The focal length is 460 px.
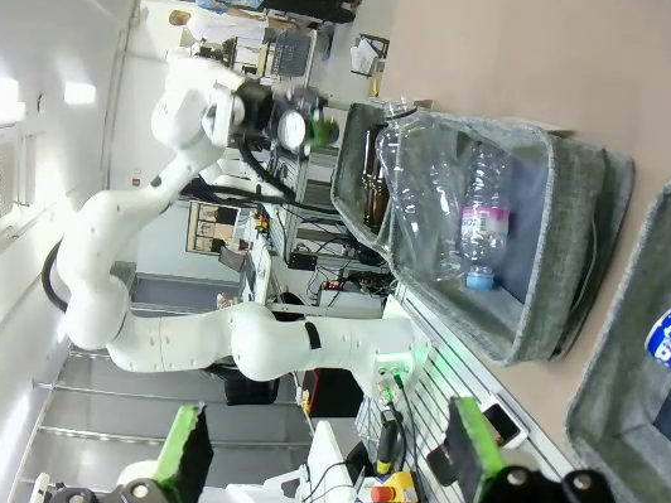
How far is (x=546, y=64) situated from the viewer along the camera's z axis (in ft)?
1.550

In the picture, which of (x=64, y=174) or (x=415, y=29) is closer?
(x=415, y=29)

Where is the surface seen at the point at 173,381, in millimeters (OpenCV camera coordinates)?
(-1511, 1201, 3934)

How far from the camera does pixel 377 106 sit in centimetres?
79.8

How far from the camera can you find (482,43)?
0.605 metres

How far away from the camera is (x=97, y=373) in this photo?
12.305 feet

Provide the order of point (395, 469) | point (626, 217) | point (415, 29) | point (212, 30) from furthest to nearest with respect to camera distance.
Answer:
point (212, 30), point (395, 469), point (415, 29), point (626, 217)

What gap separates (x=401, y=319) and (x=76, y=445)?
321.4 centimetres

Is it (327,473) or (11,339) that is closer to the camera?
(327,473)

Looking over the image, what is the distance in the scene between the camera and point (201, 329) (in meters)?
0.818

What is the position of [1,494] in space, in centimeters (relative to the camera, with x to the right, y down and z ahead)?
(-240.0, 171.5, 228.8)

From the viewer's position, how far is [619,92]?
14.44 inches

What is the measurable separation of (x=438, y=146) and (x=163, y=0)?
216.62 inches

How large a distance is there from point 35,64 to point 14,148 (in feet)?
2.296

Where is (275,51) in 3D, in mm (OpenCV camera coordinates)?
(-313, -1079, 2268)

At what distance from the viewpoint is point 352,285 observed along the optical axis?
259.4 centimetres

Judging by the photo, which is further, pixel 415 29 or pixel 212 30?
pixel 212 30

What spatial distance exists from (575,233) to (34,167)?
3.361 meters

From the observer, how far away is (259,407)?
382.1 cm

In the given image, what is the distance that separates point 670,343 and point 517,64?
1.347 ft

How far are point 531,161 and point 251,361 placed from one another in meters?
0.596

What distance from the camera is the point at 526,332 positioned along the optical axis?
0.366 metres

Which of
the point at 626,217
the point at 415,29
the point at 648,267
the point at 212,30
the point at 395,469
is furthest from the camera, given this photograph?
the point at 212,30
